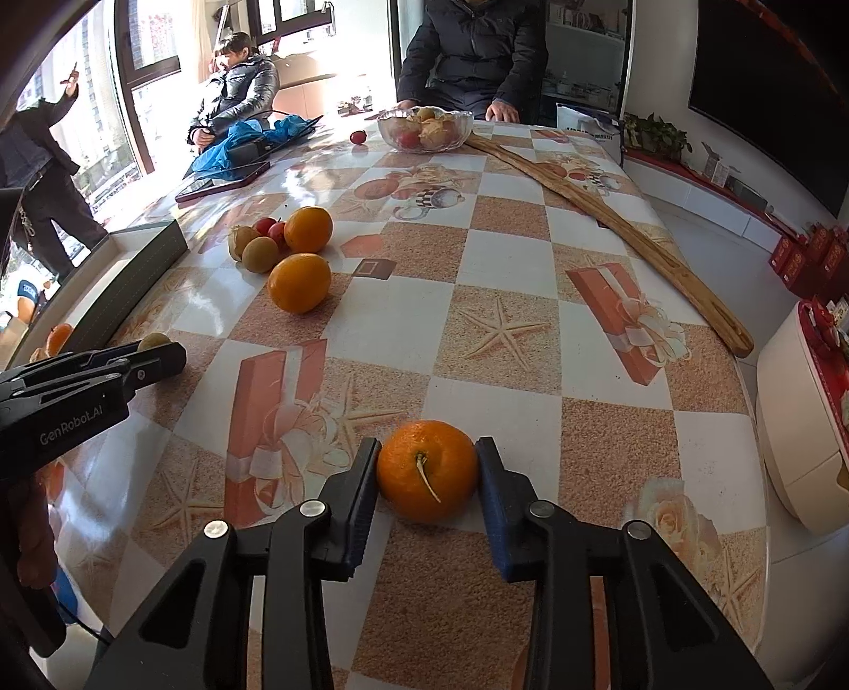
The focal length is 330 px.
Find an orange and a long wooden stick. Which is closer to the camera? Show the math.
Orange: at (429, 460), depth ≈ 9.9 cm
Long wooden stick: at (703, 300), depth ≈ 16.0 cm
Depths: 9.9 < 16.0
Closer to the camera: orange
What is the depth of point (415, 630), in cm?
8.5
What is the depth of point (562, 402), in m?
0.140
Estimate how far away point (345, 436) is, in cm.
13.4
